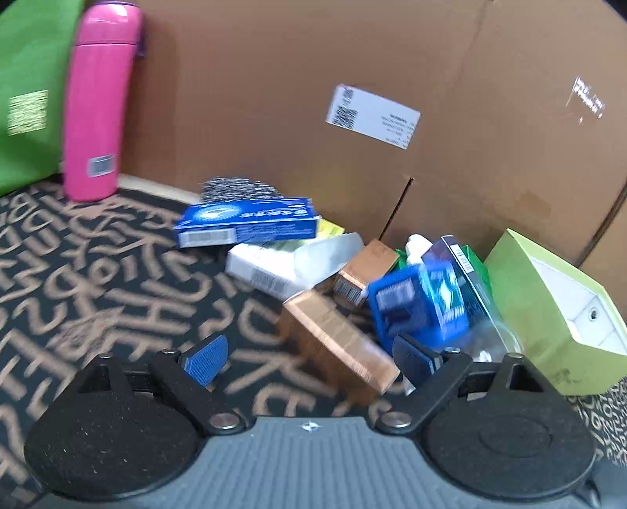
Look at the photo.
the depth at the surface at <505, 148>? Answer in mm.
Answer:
Maybe 237 millimeters.
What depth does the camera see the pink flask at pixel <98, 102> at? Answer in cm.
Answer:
Approximately 17.8 centimeters.
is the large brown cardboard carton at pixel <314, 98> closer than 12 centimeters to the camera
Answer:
No
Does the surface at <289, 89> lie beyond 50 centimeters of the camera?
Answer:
No
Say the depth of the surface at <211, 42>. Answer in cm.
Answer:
Depth: 19.8 centimeters.
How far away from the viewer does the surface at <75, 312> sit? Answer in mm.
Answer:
145 millimeters.
